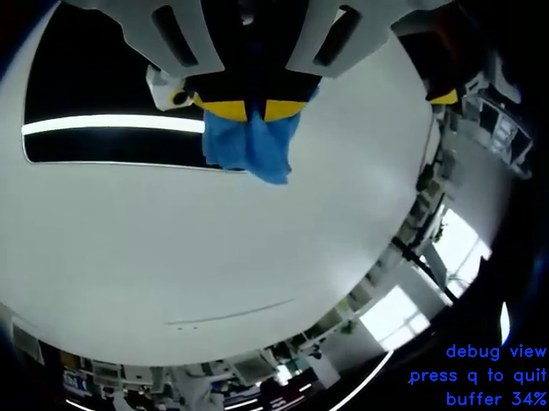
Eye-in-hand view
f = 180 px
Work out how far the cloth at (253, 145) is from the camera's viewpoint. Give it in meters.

Approx. 0.116 m.

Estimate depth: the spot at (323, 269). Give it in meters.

Approx. 0.370 m.

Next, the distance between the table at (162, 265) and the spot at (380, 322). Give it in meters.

Approx. 5.471 m.

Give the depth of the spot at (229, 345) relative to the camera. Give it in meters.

Approx. 0.466 m.

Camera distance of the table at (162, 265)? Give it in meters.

Approx. 0.174 m.

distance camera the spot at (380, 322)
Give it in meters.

Approx. 3.261 m.

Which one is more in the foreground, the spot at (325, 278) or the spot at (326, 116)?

The spot at (326, 116).

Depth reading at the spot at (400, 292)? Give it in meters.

Approx. 3.142 m.

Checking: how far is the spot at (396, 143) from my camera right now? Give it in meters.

Approx. 0.248 m.

